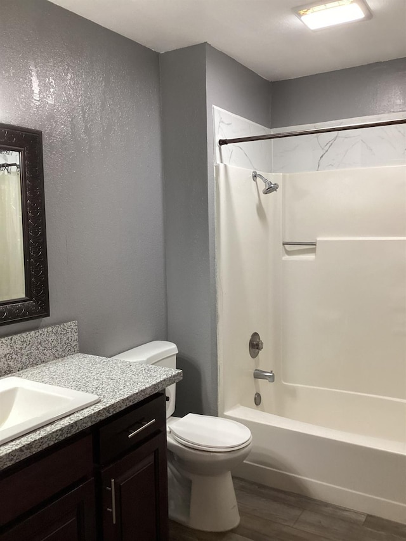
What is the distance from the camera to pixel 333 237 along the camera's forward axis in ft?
10.4

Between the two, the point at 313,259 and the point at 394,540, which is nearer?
the point at 394,540

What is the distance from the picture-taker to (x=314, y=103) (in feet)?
10.6

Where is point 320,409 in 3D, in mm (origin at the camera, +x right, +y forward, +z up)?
(755, 3191, -892)

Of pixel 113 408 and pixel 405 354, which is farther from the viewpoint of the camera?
pixel 405 354

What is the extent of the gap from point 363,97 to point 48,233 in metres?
2.11

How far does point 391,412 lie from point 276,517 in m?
1.07

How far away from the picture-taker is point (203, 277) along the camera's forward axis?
2.75 m

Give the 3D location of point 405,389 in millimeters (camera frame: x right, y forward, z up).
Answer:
(1220, 3002, -720)

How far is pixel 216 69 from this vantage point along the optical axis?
2715 millimetres

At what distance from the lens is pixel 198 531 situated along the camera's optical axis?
228 centimetres

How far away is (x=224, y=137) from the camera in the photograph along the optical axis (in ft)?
9.16

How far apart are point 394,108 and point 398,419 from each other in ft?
6.14

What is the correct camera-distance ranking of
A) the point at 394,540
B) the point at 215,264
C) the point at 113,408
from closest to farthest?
the point at 113,408
the point at 394,540
the point at 215,264

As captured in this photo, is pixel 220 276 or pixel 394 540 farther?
pixel 220 276

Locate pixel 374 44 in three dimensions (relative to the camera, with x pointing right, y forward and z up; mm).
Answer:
(932, 2701, 1230)

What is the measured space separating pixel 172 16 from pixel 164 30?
160 mm

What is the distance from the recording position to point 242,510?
243 centimetres

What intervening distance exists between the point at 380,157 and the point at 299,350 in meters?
1.33

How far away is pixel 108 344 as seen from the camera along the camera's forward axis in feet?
8.10

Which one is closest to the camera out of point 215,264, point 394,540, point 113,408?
point 113,408

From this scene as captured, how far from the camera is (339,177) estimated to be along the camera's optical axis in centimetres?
312

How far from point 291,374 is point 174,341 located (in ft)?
3.00
